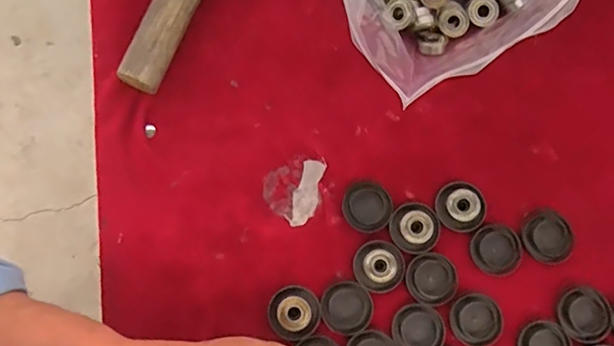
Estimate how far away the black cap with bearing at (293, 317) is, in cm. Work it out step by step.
Endpoints: (293, 285), (293, 342)
True span ~ 3.6 cm
Span in pixels = 342 - 285 = 57 px
Focal length ~ 510 px
Depth = focal length * true span / span in pixels = 510 * 3.6 / 57 = 32.2 cm
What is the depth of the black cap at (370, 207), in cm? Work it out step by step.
Endpoints: (367, 181), (367, 233)
True span ~ 3.5 cm
Span in pixels = 233 - 181 = 52 px
Depth = focal length * true span / span in pixels = 510 * 3.5 / 52 = 34.3 cm
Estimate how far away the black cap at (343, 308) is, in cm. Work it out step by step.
Endpoints: (347, 280), (347, 336)
True span ~ 3.6 cm
Span in pixels = 336 - 280 = 56 px
Depth = focal length * true span / span in pixels = 510 * 3.6 / 56 = 32.8 cm
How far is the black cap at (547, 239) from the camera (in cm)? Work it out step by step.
Endpoints: (547, 207), (547, 264)
True span ~ 3.8 cm
Span in pixels = 264 - 207 = 57 px
Depth = focal length * true span / span in pixels = 510 * 3.8 / 57 = 34.0 cm
